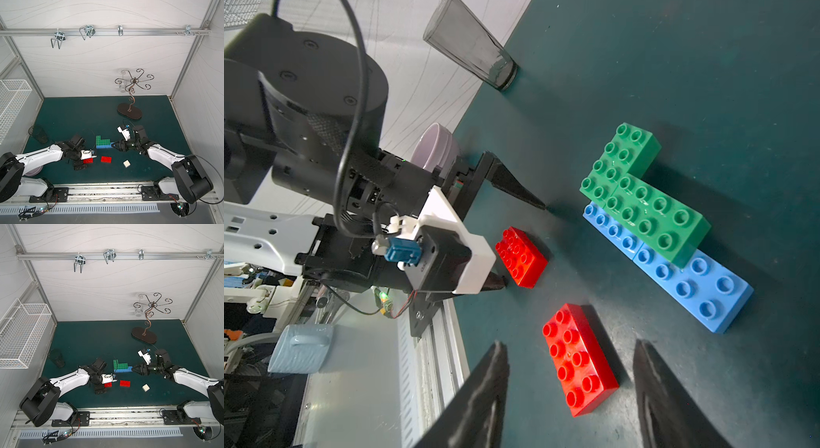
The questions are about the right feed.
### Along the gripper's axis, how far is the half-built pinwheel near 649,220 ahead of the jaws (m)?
0.087

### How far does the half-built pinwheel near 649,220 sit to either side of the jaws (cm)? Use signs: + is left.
-5.6

